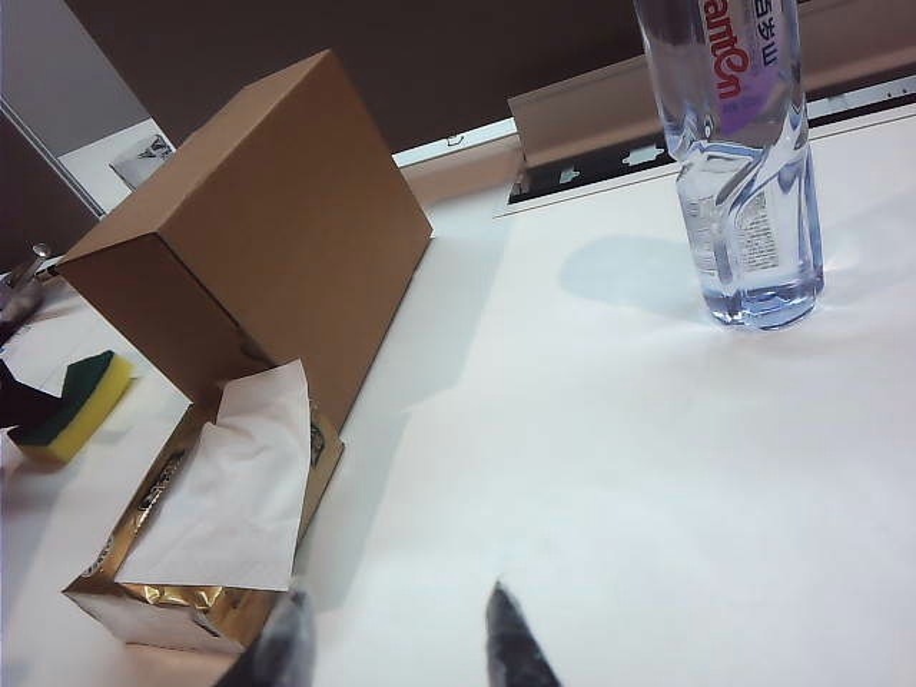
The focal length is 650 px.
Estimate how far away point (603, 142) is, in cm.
59.5
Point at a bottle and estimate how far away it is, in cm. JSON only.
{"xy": [723, 56], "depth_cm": 26.2}
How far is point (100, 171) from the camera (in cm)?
137.3
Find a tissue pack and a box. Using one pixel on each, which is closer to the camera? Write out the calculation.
Tissue pack: at (173, 616), depth ≈ 31.9 cm
Box: at (268, 249), depth ≈ 39.5 cm
Compare the depths: 31.9 < 39.5
Answer: tissue pack
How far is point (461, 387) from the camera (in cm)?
42.4
